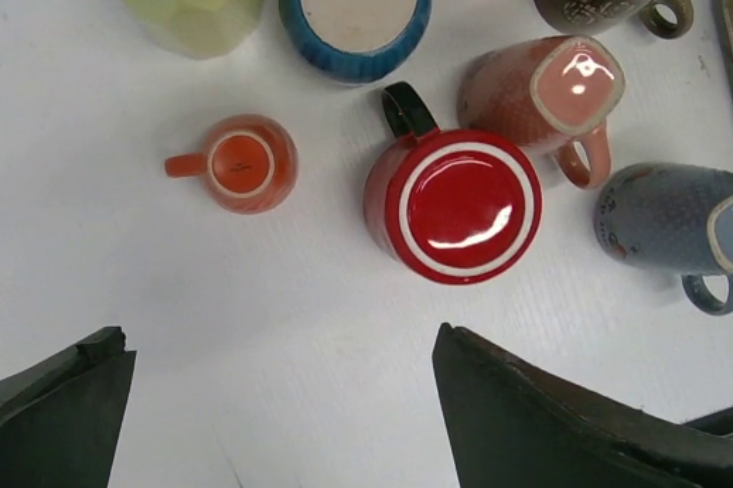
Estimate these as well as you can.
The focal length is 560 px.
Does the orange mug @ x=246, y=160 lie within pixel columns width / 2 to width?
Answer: no
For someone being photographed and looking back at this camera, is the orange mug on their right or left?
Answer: right
